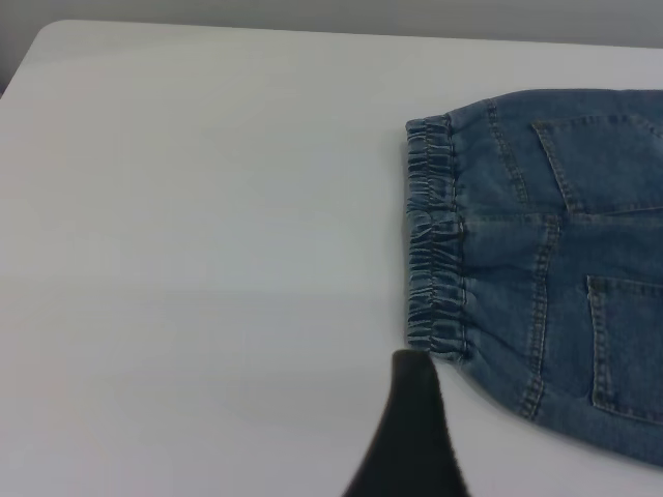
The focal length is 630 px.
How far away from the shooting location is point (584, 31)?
75.1 cm

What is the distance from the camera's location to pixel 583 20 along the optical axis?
0.739 m

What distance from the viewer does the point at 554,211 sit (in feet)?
1.651

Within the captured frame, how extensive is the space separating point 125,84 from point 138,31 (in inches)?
3.50

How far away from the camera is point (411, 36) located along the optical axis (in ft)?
2.329

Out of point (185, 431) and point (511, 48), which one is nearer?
point (185, 431)

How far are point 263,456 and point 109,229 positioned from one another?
0.769ft

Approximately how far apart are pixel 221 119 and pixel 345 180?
143mm

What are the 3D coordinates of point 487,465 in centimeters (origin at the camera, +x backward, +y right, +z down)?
(-43.4, 10.1, 14.2)

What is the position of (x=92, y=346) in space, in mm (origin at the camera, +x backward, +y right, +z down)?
(-468, -180, 66)

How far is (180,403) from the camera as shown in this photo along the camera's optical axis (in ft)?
1.478

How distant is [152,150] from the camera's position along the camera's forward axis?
591 mm

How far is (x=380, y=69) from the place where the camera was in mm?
674

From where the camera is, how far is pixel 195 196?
0.562 metres

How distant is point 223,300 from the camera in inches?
19.71

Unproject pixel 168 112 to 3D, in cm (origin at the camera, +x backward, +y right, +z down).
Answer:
(-62.2, -16.6, -14.1)

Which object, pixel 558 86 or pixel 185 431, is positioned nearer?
pixel 185 431

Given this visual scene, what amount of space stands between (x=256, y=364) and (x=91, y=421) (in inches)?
4.60

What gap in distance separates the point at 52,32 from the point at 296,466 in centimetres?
53.8

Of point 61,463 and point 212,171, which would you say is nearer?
point 61,463

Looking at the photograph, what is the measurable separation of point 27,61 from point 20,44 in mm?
113
